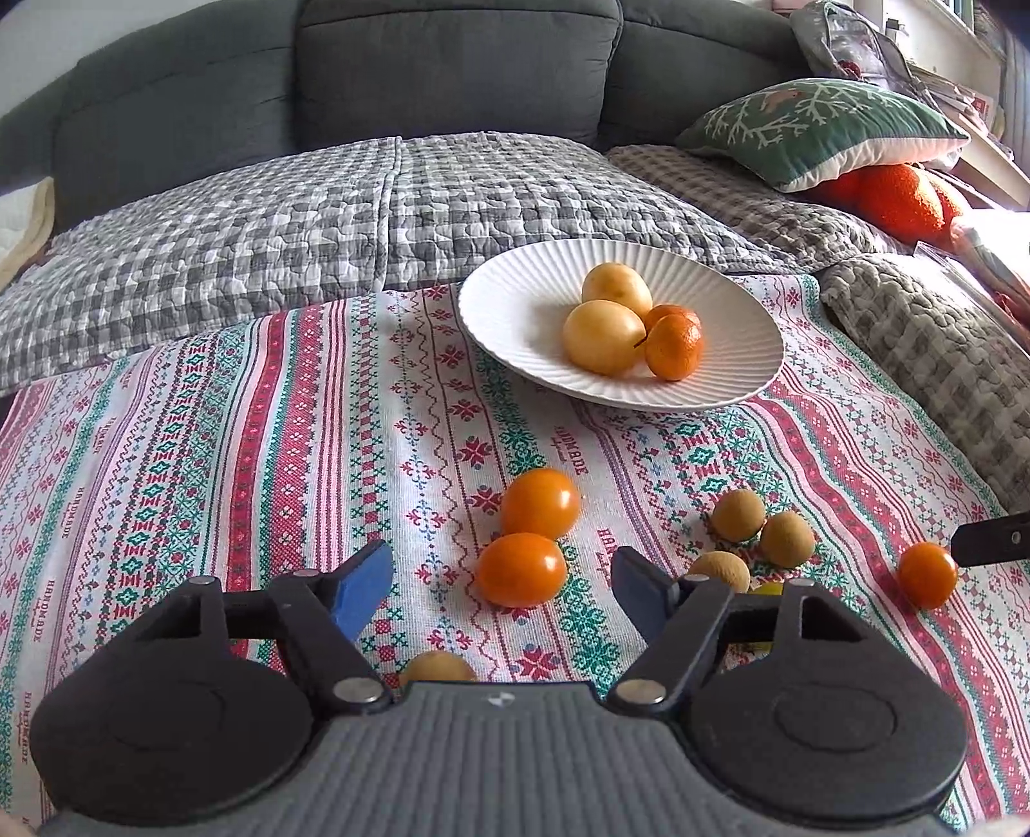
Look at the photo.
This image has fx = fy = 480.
(1) If this photo were flipped vertically, which side of the orange tomato @ (520, 570) would the brown round fruit @ (788, 539) appear on, left or right?
Solution: right
(2) For a person standing opposite the camera and facing it, which side of the orange tomato @ (520, 570) is the brown round fruit @ (788, 539) on from their point of view, right or left?
Solution: left
(3) Would the centre of the photo get closer to the patterned cloth @ (252, 451) if the patterned cloth @ (252, 451) were nudged slightly rightward?
Solution: yes
